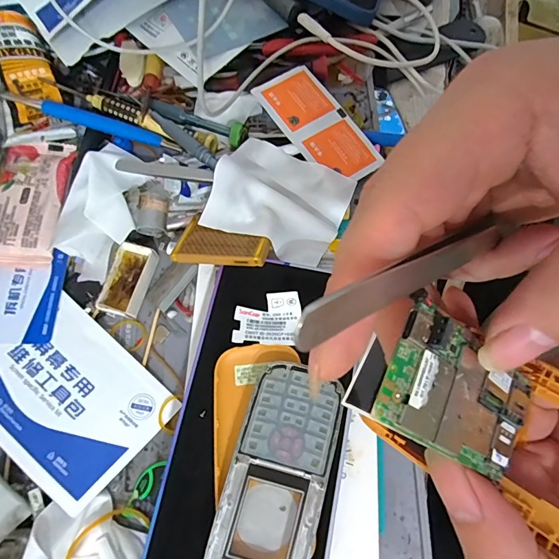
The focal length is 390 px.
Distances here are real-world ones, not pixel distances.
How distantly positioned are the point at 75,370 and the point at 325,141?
0.225 metres

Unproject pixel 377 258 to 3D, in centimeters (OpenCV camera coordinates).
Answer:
(2.3, -0.5, 9.0)

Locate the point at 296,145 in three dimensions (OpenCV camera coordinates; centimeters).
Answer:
(1.3, -9.5, 27.7)

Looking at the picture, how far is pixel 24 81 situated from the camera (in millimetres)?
308

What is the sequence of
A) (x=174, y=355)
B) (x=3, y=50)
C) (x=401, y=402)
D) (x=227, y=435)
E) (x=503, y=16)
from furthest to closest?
(x=503, y=16), (x=3, y=50), (x=174, y=355), (x=227, y=435), (x=401, y=402)

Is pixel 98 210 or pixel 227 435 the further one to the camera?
pixel 98 210

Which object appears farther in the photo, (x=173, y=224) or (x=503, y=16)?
(x=503, y=16)

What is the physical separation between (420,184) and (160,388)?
0.715 ft

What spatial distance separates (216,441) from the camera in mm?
224

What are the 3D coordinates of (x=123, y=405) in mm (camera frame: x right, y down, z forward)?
(-96, 78, 248)

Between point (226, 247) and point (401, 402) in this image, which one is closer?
point (401, 402)

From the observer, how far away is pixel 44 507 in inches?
8.98

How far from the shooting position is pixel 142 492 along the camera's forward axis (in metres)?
0.238

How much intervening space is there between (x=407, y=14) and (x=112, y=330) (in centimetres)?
35.5

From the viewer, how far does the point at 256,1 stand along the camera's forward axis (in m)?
0.313

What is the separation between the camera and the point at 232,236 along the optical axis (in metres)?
0.255

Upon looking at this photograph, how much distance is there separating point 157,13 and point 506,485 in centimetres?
37.1

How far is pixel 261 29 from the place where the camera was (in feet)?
1.022

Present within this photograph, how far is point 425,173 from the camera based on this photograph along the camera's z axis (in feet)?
0.295

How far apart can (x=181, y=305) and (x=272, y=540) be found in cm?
15.2

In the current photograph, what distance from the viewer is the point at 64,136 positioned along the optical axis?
29.9 centimetres

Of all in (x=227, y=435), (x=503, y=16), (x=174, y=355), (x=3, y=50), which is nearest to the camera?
(x=227, y=435)

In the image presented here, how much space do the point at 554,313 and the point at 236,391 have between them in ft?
0.597
